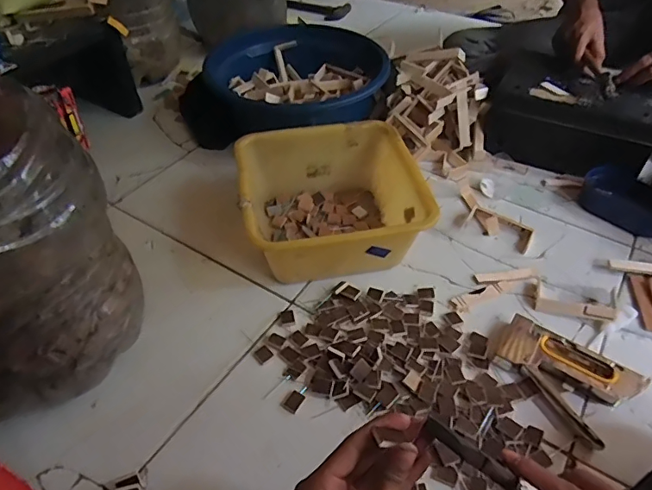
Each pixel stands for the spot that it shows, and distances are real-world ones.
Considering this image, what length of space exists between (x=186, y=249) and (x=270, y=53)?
515 millimetres

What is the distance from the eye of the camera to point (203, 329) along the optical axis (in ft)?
2.198

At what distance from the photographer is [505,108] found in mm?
877

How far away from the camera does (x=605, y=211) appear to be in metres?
0.827

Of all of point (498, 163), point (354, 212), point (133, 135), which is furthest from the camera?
point (133, 135)

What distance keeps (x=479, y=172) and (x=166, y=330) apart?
1.996 feet

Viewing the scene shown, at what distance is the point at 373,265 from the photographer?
2.318 feet

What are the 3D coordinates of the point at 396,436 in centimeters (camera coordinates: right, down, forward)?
(5.1, 13.9, 35.3)

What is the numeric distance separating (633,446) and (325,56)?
0.866 meters

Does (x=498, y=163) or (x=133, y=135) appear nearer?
(x=498, y=163)

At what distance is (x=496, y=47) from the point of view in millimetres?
1056

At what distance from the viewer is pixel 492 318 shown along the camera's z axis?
0.685 m

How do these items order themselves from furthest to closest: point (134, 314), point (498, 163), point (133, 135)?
point (133, 135)
point (498, 163)
point (134, 314)

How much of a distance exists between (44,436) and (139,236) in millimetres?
332

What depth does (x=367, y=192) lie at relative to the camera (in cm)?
87.0

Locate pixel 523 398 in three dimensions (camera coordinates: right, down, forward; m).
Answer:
(0.244, 0.190, 0.600)

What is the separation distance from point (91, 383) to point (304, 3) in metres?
1.299

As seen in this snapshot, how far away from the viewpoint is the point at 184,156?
3.135 feet

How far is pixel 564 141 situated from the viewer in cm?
86.9

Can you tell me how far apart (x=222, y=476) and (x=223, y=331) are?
0.191 metres

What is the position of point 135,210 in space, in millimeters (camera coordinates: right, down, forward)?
(-329, -59, 840)

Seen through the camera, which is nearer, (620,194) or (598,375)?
(598,375)

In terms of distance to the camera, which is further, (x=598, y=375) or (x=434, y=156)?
(x=434, y=156)
